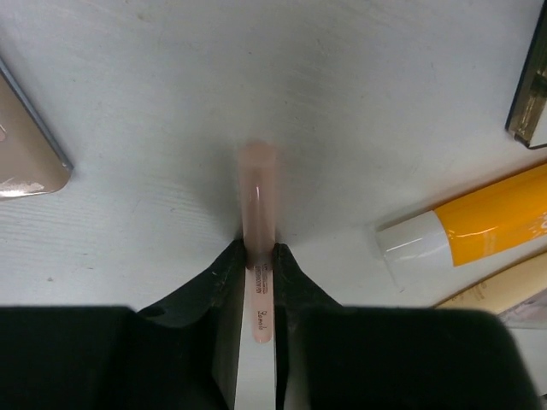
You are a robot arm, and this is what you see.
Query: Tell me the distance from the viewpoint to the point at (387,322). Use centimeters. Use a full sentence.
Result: The range from the camera to the point at (387,322) is 3.3 centimeters.
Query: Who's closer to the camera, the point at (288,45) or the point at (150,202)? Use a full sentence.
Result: Measured from the camera, the closer of the point at (288,45) and the point at (150,202) is the point at (288,45).
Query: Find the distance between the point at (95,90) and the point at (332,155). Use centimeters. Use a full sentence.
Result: The straight-line distance between the point at (95,90) and the point at (332,155) is 7.5 centimeters.
